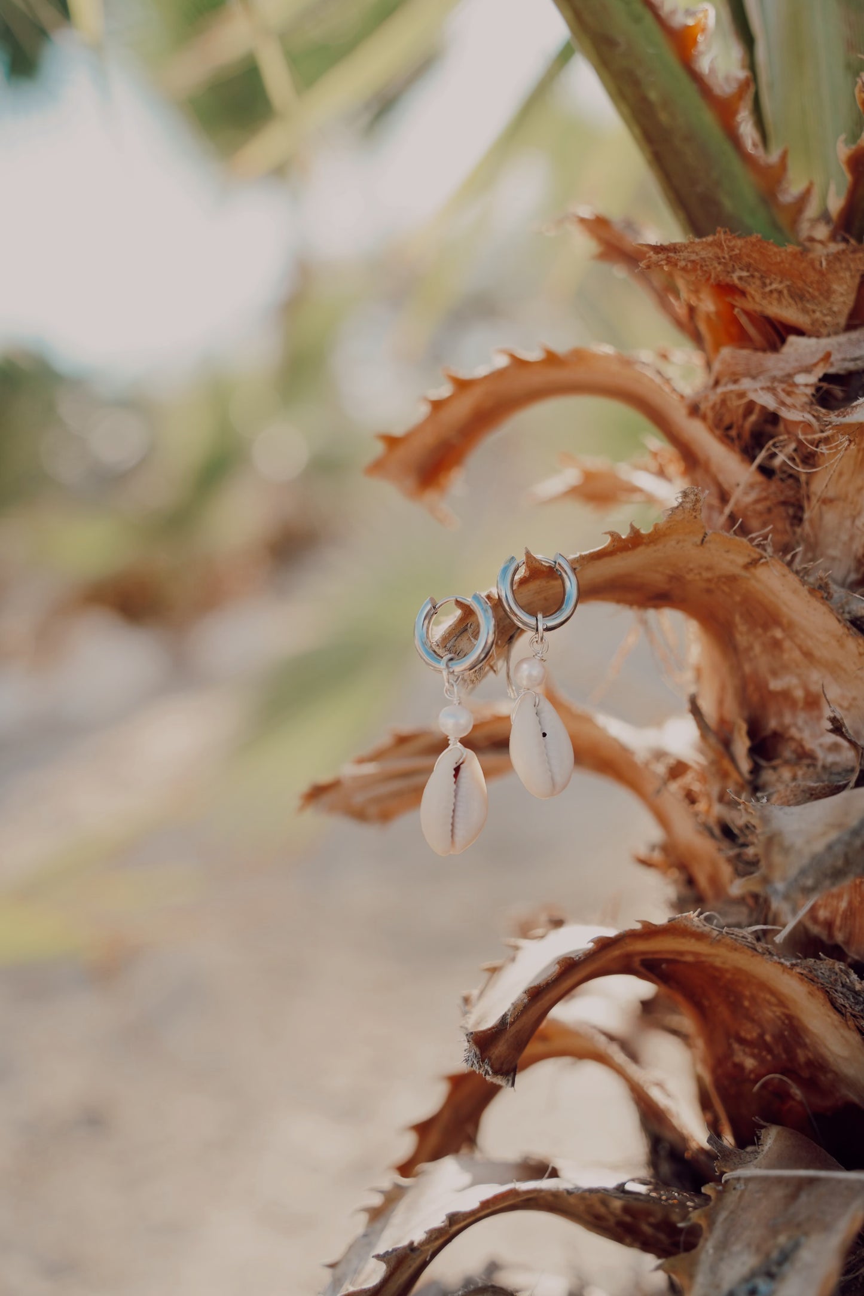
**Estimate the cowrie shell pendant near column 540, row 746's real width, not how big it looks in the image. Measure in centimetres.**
1.0 centimetres

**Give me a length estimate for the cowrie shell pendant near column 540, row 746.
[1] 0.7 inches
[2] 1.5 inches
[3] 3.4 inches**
1

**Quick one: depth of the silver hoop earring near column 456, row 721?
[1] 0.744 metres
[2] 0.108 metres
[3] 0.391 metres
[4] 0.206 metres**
4

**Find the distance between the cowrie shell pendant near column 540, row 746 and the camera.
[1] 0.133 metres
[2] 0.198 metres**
2

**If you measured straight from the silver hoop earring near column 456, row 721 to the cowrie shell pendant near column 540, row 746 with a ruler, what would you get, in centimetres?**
1.6 centimetres

